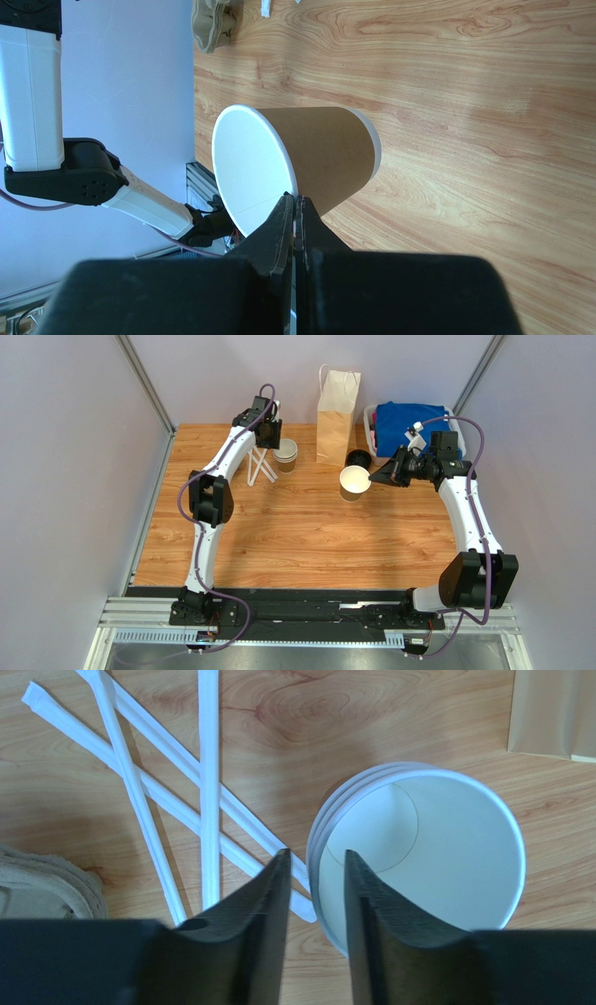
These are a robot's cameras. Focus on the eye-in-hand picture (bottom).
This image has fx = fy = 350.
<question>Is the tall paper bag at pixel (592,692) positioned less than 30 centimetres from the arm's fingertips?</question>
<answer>Yes</answer>
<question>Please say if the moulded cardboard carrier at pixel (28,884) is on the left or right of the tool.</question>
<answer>Left</answer>
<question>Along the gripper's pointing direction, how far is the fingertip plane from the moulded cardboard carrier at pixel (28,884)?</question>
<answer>0.6 centimetres</answer>
